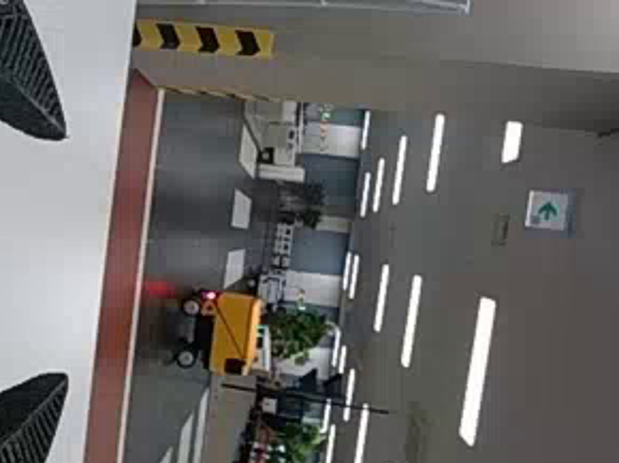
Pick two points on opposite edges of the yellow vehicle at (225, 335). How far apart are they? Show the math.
True size: about 78.7 cm
Edges: (220, 374), (232, 292)
Size in pixels = sqrt((232 - 220)^2 + (374 - 292)^2) = 83 px
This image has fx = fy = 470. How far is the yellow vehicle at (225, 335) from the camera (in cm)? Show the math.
Depth = focal length * true size / size in pixels = 470 * 78.7 / 83 = 445.7 cm
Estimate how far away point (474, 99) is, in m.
2.423
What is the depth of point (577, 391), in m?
2.595
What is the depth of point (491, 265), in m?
4.026
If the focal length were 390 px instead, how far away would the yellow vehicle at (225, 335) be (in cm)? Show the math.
Depth = focal length * true size / size in pixels = 390 * 78.7 / 83 = 369.8 cm
